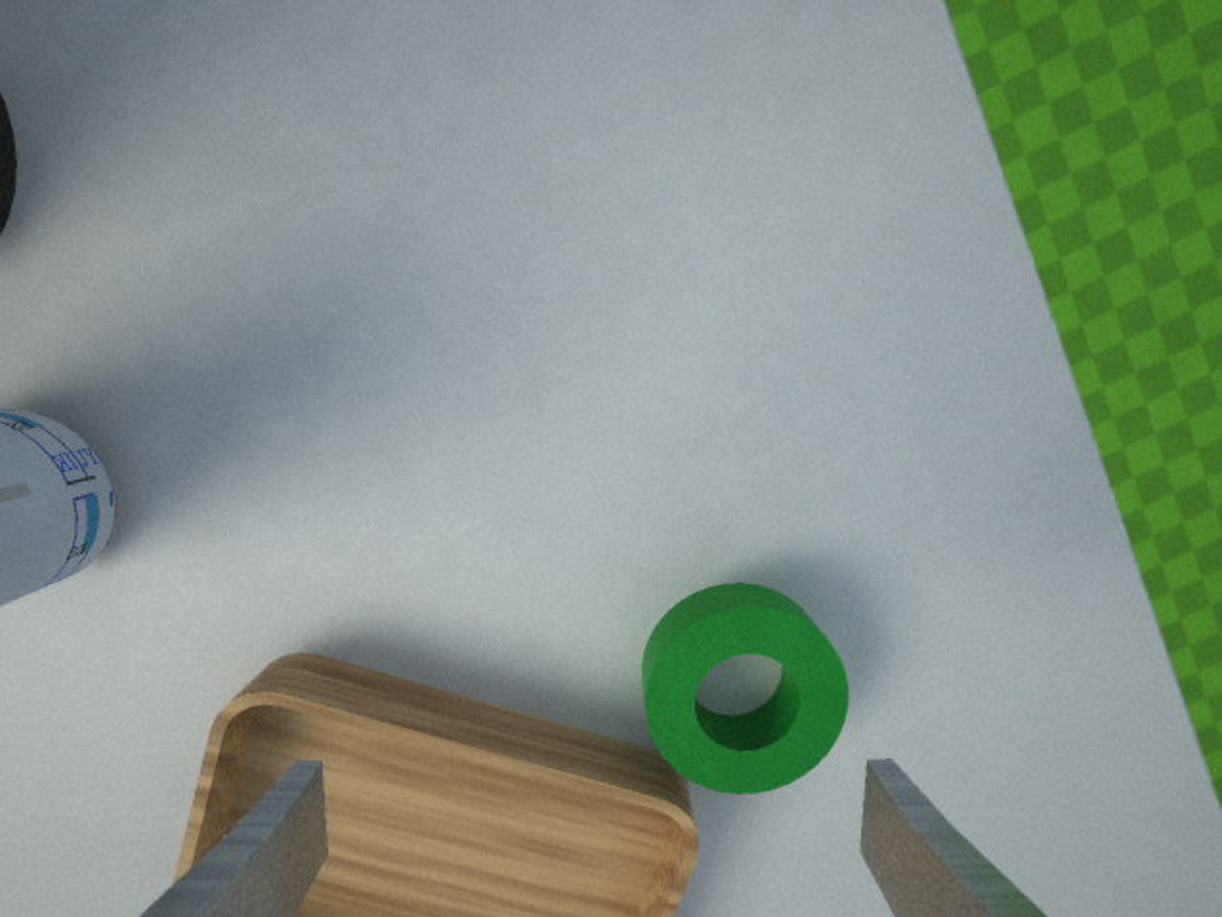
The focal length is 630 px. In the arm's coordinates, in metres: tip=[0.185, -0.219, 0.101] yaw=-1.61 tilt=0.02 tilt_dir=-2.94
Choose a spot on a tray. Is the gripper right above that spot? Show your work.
Tray: pixel (449, 807)
Going straight down, the gripper lands at: (596, 635)
Offset right in the picture ≈ -0.049 m
Offset up in the picture ≈ -0.060 m
Picture right, in the arm's axes = (cos(yaw), sin(yaw)) = (cos(-1.61), sin(-1.61)) = (-0.039, -0.999)
Picture up, in the arm's axes = (-sin(yaw), cos(yaw)) = (0.999, -0.039)
Move = offset right × picture right + offset up × picture up = -0.049 × (-0.039, -0.999) + (-0.060) × (0.999, -0.039) = (-0.058, 0.051) m
Target = tip + move = (0.185, -0.219) + (-0.058, 0.051) = (0.127, -0.168) m
Distance to move = √((-0.058)² + 0.051²) = 0.077 m
Lined up (within 0.02 m)? 0.077 ≥ 0.02, so no
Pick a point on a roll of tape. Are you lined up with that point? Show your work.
Roll of tape: pixel (764, 730)
Going straight down, the gripper lands at: (596, 635)
Offset right in the picture ≈ 0.054 m
Offset up in the picture ≈ -0.027 m
Picture right, in the arm's axes = (cos(yaw), sin(yaw)) = (cos(-1.61), sin(-1.61)) = (-0.039, -0.999)
Picture up, in the arm's axes = (-sin(yaw), cos(yaw)) = (0.999, -0.039)
Move = offset right × picture right + offset up × picture up = 0.054 × (-0.039, -0.999) + (-0.027) × (0.999, -0.039) = (-0.029, -0.053) m
Target = tip + move = (0.185, -0.219) + (-0.029, -0.053) = (0.156, -0.272) m
Distance to move = √((-0.029)² + (-0.053)²) = 0.060 m
Lined up (within 0.02 m)? 0.060 ≥ 0.02, so no
